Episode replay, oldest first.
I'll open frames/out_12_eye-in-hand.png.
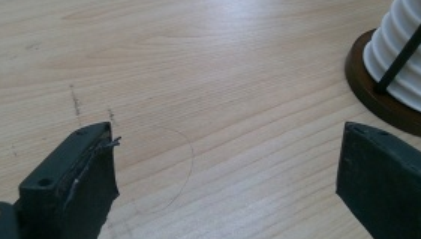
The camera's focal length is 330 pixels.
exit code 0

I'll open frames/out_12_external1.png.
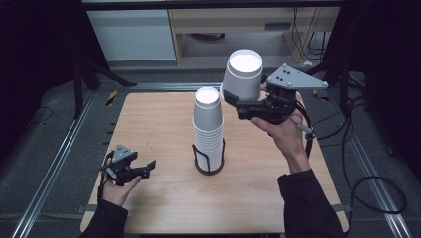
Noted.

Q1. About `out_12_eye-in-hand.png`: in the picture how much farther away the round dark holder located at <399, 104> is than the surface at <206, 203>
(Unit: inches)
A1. 1.7 in

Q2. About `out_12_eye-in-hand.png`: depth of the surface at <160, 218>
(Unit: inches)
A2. 7.1 in

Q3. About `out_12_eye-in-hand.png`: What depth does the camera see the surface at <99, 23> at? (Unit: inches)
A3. 10.8 in

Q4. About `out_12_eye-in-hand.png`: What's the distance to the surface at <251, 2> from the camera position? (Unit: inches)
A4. 12.2 in

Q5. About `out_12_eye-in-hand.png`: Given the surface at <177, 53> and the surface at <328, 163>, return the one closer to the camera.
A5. the surface at <328, 163>

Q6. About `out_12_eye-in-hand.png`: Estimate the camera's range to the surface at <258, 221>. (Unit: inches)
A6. 7.2 in

